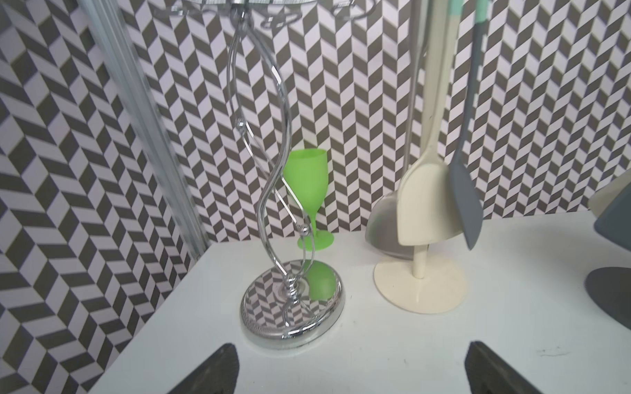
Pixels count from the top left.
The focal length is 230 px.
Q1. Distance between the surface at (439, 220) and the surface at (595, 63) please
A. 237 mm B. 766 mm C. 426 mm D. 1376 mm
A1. C. 426 mm

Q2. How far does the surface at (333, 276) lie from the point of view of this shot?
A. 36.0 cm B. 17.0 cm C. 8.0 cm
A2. A. 36.0 cm

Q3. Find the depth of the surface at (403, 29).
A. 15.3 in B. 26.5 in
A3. A. 15.3 in

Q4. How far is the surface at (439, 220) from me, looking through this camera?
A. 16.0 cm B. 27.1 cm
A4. B. 27.1 cm

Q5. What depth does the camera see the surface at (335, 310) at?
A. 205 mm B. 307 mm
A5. B. 307 mm

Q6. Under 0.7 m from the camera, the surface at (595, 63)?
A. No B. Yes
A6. B. Yes

